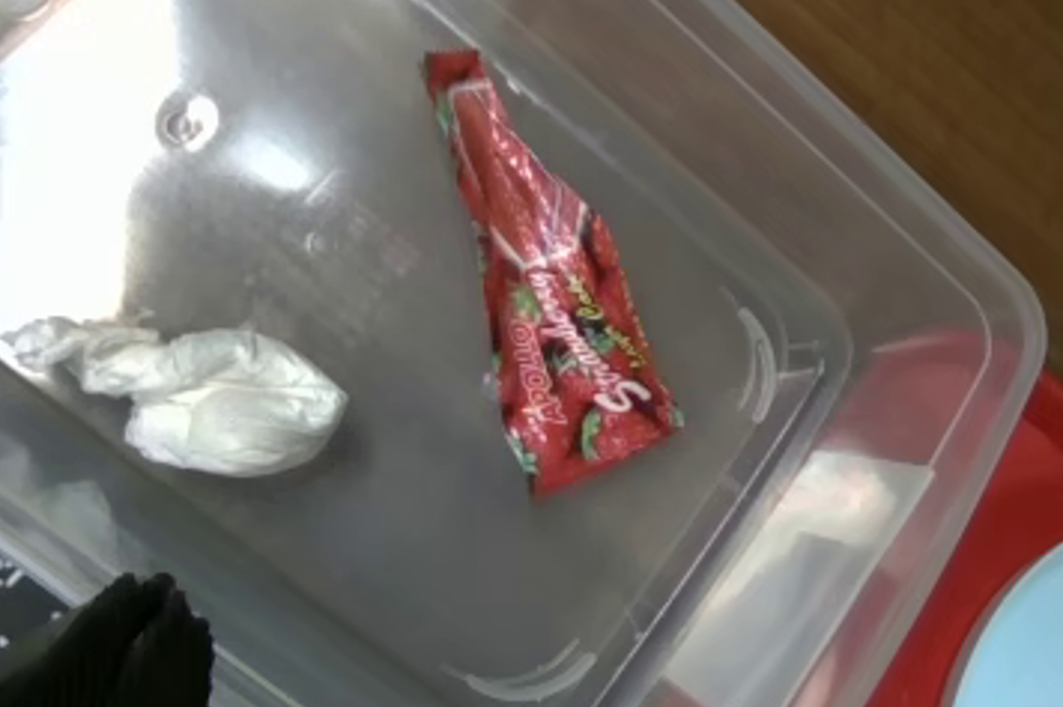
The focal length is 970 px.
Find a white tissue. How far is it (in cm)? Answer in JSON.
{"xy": [234, 401], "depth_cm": 24.7}
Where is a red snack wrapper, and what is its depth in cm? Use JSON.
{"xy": [586, 398], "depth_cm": 29.6}
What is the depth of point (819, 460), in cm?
30.4
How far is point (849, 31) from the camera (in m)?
0.371
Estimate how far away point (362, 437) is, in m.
0.285
